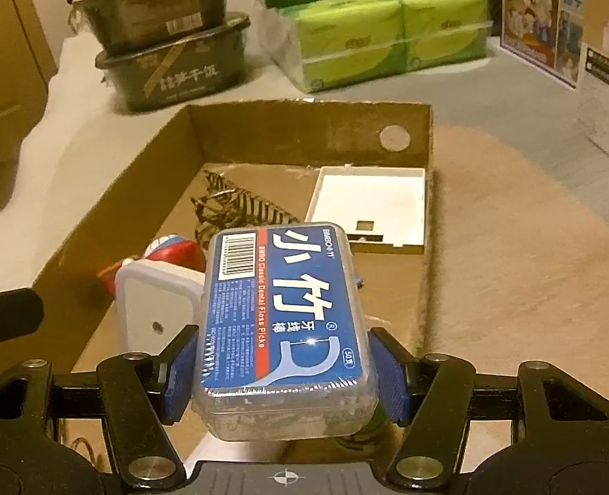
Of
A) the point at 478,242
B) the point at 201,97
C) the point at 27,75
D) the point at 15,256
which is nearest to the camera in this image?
the point at 478,242

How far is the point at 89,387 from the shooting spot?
0.085 m

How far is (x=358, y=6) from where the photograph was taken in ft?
1.486

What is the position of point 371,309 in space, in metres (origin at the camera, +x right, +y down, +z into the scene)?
(0.041, 0.038, 0.273)

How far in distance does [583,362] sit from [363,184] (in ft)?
0.696

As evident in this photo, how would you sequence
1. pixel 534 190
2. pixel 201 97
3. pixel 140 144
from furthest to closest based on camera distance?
pixel 201 97 > pixel 140 144 > pixel 534 190

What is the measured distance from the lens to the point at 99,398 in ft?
0.278

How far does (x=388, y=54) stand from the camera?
49.3 cm

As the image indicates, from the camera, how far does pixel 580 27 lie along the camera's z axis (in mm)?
404

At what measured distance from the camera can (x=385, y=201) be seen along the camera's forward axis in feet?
1.114

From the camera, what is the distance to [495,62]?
522mm

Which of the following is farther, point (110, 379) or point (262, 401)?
point (262, 401)

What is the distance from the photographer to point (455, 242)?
1.007 ft

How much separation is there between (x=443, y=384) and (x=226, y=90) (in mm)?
533

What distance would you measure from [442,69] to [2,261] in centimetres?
53.8

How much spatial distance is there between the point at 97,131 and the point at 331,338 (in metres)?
0.511

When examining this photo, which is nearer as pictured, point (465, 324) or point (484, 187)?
point (465, 324)

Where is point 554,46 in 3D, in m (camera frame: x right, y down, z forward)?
(0.311, -0.242, 0.459)

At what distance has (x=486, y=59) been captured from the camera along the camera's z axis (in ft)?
1.739

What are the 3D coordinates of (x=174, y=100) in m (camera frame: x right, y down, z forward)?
(-0.163, -0.184, 0.536)

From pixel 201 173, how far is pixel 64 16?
1408 mm

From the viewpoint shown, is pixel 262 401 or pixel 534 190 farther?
pixel 534 190

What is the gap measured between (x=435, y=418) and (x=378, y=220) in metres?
0.260
